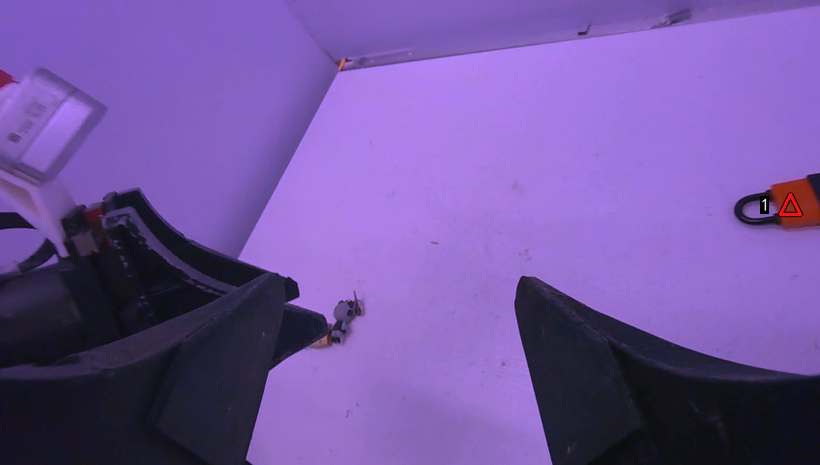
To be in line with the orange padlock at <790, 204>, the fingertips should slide 343mm right.
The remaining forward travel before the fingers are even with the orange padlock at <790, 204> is 172mm.
